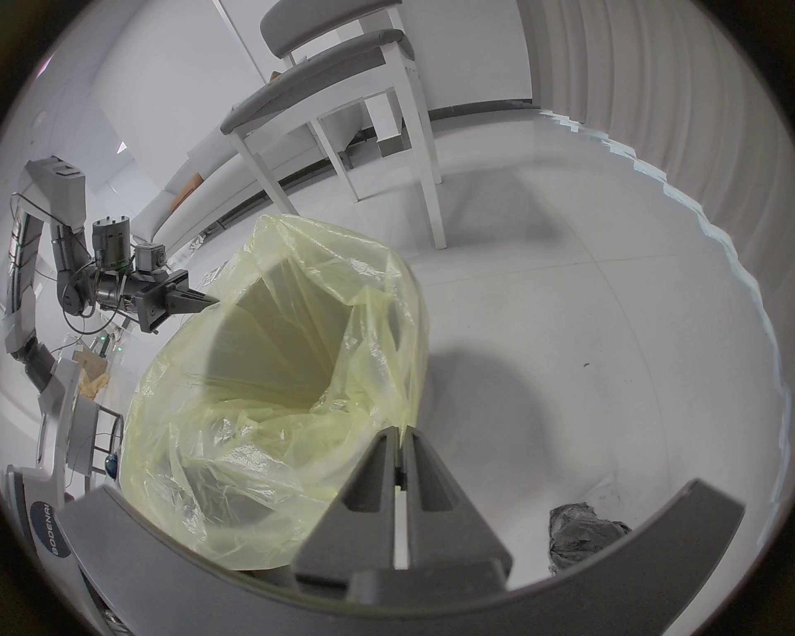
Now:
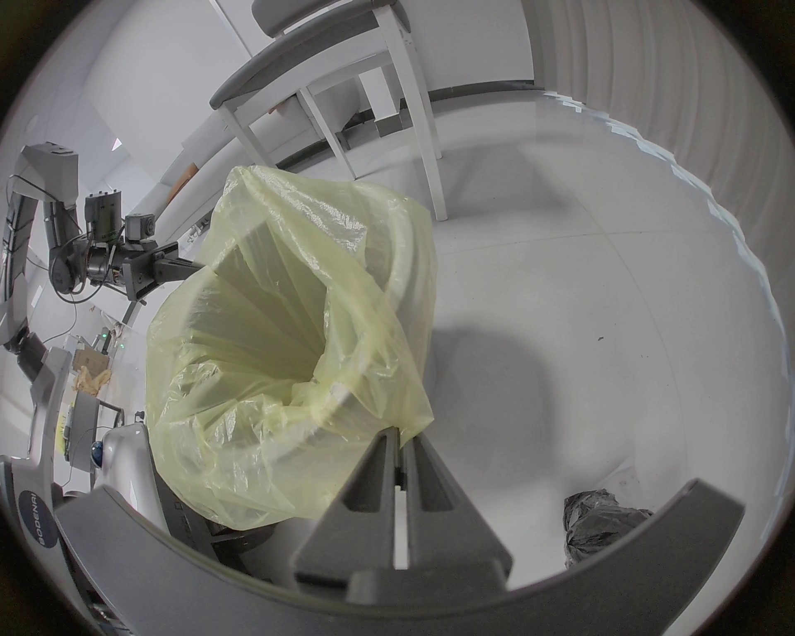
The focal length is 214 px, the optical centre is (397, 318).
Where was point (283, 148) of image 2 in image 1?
[286, 164]
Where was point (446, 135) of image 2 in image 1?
[446, 158]
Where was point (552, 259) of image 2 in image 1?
[543, 288]
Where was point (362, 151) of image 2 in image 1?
[364, 171]
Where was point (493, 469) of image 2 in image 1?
[486, 482]
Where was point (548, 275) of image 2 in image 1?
[539, 303]
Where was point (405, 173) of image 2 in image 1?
[406, 197]
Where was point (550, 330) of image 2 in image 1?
[539, 356]
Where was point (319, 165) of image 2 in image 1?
[321, 183]
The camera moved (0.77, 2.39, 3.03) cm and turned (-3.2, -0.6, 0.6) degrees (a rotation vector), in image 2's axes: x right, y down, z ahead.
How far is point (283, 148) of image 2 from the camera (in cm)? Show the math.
In image 1: (286, 164)
Lens distortion: too large to triangulate
Depth by eye ≈ 92.9 cm
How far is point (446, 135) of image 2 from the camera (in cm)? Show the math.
In image 1: (446, 158)
Lens distortion: too large to triangulate
Depth by eye ≈ 72.6 cm
